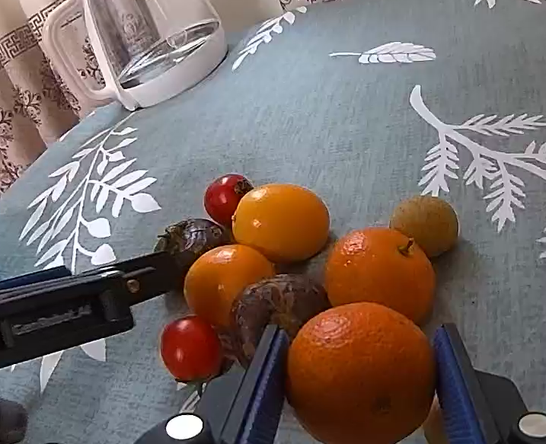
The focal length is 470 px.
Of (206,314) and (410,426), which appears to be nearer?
(410,426)

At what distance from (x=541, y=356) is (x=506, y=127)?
14.1 centimetres

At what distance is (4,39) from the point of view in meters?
0.756

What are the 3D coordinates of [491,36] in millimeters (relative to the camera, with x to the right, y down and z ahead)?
(165, -146, 315)

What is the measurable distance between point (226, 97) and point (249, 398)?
14.51 inches

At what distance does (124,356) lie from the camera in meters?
0.226

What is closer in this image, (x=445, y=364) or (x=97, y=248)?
(x=445, y=364)

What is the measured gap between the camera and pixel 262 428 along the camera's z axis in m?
0.087

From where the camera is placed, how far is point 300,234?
0.680 ft

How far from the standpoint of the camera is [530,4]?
13.84 inches

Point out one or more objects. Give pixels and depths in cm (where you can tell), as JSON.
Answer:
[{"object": "dark brown fruit", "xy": [278, 306], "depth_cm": 16.8}, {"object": "glass kettle", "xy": [148, 28]}, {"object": "small tan round fruit", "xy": [424, 226], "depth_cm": 17.8}]

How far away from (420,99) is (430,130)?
3.9 centimetres

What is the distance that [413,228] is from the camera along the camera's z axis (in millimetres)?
179

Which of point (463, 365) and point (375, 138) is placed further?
point (375, 138)

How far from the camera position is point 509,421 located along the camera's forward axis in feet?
0.240

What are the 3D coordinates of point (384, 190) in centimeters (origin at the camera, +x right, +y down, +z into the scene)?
(5.7, -1.6, 23.5)

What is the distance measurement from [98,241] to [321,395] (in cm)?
26.8

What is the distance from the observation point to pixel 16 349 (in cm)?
13.5
